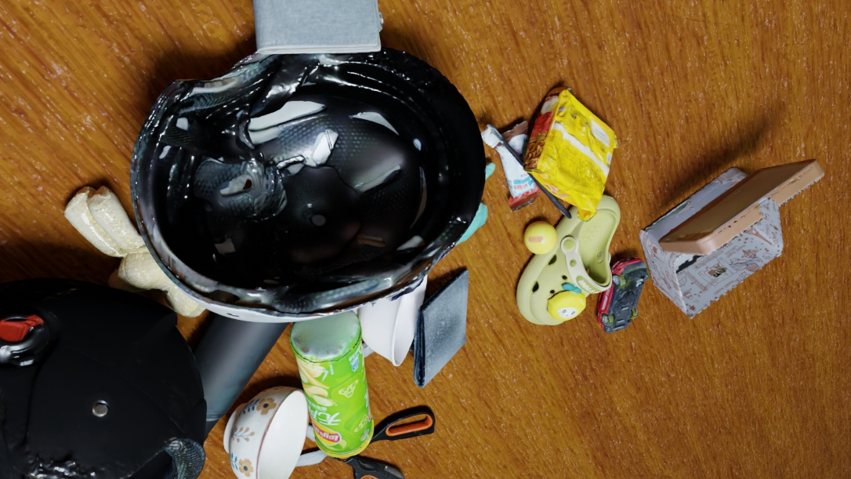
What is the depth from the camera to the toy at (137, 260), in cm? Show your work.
Opposite edges: (84, 186), (187, 317)
True size across the view: about 14.8 cm
Size in the image = sqrt((187 - 84)^2 + (317 - 186)^2) = 167 px
Focal length: about 720 px
Depth = focal length * true size / size in the image = 720 * 14.8 / 167 = 63.8 cm
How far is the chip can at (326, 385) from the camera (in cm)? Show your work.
Opposite edges: (321, 317), (350, 456)
True size across the view: about 15.4 cm
Size in the image = sqrt((350 - 321)^2 + (456 - 317)^2) = 142 px
Depth = focal length * true size / size in the image = 720 * 15.4 / 142 = 78.1 cm
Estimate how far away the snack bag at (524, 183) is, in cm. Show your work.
Opposite edges: (512, 126), (526, 206)
True size across the view: about 9.0 cm
Size in the image = sqrt((526 - 512)^2 + (206 - 126)^2) = 81 px
Depth = focal length * true size / size in the image = 720 * 9.0 / 81 = 80.0 cm
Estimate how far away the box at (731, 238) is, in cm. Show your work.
Opposite edges: (654, 285), (820, 165)
True size across the view: about 26.6 cm
Size in the image = sqrt((820 - 654)^2 + (285 - 165)^2) = 205 px
Depth = focal length * true size / size in the image = 720 * 26.6 / 205 = 93.4 cm
